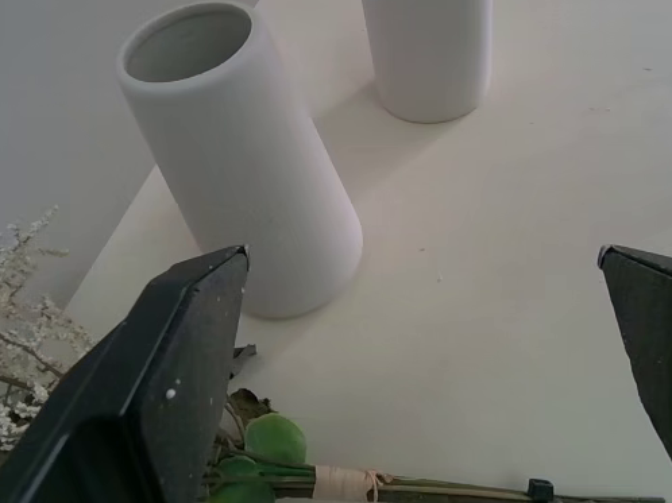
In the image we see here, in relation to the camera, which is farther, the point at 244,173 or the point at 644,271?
the point at 244,173

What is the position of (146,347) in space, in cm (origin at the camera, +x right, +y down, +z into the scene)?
(-2.3, 1.2, 6.7)

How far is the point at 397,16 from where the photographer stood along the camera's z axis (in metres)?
0.287

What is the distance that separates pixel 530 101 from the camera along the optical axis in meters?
0.339

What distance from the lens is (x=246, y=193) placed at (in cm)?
21.7

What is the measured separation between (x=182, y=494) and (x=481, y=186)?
270 millimetres

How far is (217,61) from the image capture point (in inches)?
8.50

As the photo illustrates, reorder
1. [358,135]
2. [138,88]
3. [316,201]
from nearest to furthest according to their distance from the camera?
[138,88], [316,201], [358,135]

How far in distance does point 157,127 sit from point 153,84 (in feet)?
0.055

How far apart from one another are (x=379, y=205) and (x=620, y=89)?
17.6 cm

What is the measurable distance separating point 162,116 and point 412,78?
17.9 cm

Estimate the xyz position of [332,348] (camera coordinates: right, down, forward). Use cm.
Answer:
(-0.1, 4.9, 27.4)

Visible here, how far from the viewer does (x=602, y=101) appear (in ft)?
1.069

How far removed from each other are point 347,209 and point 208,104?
0.109 meters

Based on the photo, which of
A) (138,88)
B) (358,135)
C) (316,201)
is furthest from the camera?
(358,135)

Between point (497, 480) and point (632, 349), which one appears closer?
point (632, 349)

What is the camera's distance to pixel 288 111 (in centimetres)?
21.3

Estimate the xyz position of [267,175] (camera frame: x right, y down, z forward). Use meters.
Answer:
(-0.027, -0.031, 0.216)

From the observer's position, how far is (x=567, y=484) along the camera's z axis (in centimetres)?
21.4

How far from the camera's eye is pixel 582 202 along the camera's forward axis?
0.286 metres

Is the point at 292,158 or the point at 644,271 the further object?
the point at 292,158

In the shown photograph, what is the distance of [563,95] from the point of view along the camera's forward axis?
0.336m

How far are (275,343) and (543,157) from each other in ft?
0.623
